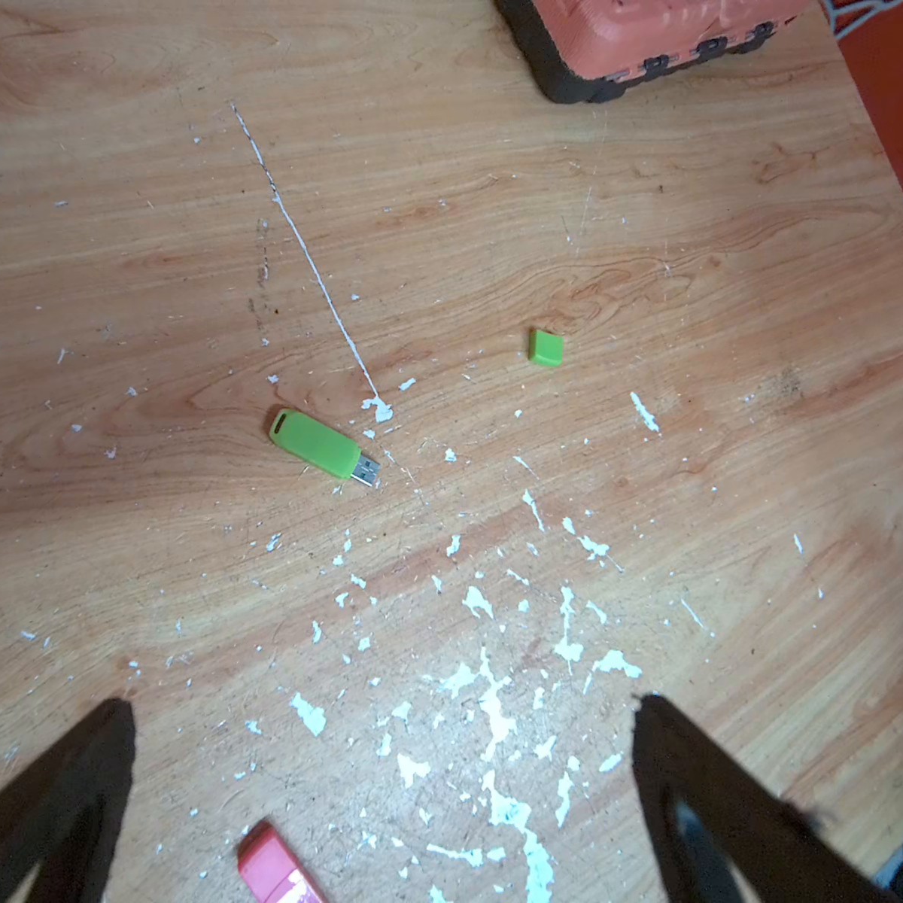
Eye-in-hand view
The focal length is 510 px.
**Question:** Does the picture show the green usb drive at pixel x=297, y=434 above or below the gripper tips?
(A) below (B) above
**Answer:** (B) above

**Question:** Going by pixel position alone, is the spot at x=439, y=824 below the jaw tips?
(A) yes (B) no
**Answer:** (A) yes

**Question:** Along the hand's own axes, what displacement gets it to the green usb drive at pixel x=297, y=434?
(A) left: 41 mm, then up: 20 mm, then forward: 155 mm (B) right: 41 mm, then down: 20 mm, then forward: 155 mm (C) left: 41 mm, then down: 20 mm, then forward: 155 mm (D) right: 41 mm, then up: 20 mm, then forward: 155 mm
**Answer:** (C) left: 41 mm, then down: 20 mm, then forward: 155 mm

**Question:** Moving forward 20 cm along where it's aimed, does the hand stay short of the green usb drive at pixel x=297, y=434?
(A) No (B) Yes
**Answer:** (A) No

